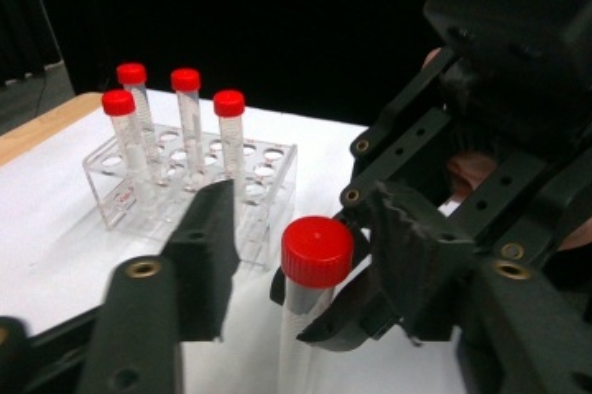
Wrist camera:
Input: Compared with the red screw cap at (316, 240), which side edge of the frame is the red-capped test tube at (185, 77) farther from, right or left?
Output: right
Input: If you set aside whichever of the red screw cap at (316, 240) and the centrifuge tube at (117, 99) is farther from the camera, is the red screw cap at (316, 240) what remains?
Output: yes
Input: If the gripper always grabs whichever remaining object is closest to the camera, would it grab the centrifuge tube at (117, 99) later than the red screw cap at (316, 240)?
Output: yes
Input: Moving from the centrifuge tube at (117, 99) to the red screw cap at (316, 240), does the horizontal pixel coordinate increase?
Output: yes
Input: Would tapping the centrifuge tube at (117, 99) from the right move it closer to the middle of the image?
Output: no
